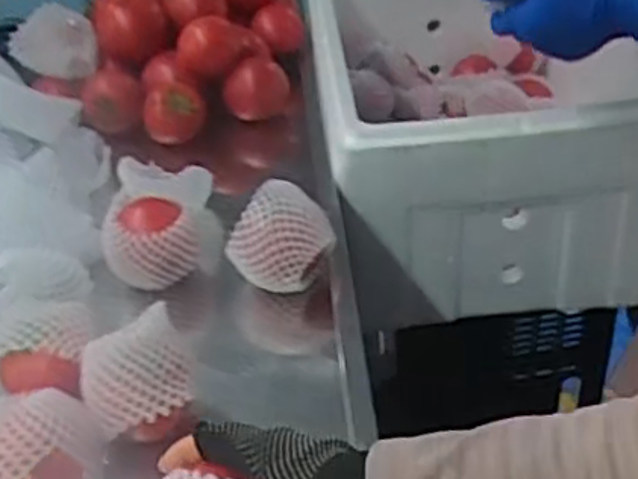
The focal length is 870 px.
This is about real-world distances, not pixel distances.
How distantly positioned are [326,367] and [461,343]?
0.438 metres

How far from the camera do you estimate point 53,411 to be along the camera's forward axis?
1.950ft

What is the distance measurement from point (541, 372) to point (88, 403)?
2.610 ft

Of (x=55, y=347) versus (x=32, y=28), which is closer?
(x=55, y=347)

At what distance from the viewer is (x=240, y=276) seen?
76.3 cm

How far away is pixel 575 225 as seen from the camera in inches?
36.76

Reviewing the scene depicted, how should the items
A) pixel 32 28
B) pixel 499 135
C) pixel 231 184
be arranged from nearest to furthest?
pixel 499 135
pixel 32 28
pixel 231 184

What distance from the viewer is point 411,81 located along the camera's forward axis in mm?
1239

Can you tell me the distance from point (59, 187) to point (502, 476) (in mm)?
558

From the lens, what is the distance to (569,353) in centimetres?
121.1

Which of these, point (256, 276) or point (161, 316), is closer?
point (161, 316)

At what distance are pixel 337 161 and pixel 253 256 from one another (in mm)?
171

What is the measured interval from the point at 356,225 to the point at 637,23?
0.332m

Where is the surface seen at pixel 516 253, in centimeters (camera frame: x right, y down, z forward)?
(21.3, 1.6, 95.5)

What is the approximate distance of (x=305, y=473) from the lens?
19.17 inches

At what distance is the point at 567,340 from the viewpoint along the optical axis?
1175 millimetres

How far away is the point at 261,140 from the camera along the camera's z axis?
989 mm

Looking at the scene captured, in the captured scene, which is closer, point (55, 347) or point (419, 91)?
point (55, 347)

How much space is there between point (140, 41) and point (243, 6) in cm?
13.1

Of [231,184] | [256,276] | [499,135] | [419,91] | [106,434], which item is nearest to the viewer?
[106,434]

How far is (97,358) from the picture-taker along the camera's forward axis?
0.623m

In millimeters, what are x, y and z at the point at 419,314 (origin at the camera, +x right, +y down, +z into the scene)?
(116, 87, 1020)

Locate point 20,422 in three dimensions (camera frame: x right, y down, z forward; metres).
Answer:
(-0.199, 0.122, 0.576)
